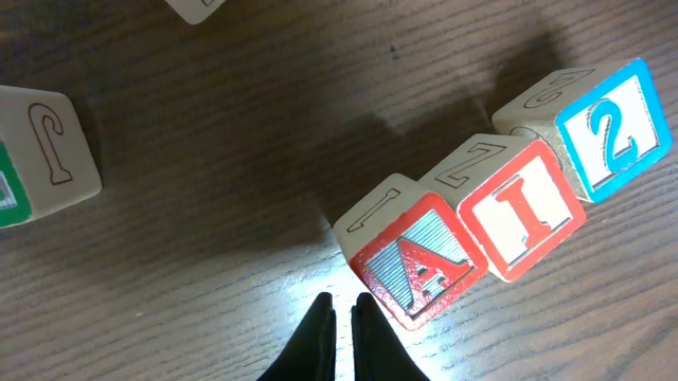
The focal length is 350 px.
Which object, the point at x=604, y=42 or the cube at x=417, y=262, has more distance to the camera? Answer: point at x=604, y=42
